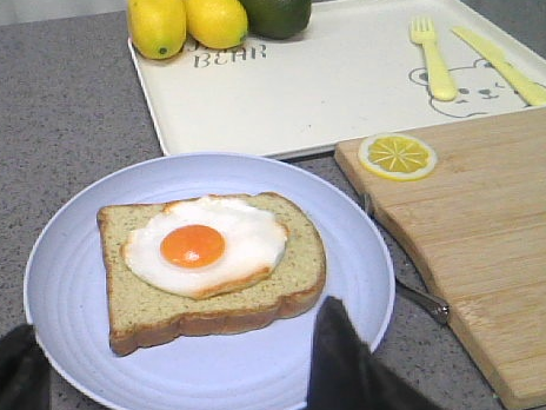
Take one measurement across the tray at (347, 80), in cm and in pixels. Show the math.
Real span ≈ 37.9 cm
Edge pixels: (151, 113), (511, 37)
Apparent span = √((511 - 151)² + (113 - 37)²) = 368 px
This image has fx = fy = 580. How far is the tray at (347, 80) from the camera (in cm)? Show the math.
Depth = focal length × real span / apparent span = 580 × 37.9 / 368 = 59.7 cm
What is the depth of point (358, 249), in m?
0.38
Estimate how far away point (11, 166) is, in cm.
49.4
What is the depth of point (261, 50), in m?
0.62
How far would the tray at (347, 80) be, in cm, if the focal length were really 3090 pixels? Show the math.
Depth = focal length × real span / apparent span = 3090 × 37.9 / 368 = 318.2 cm
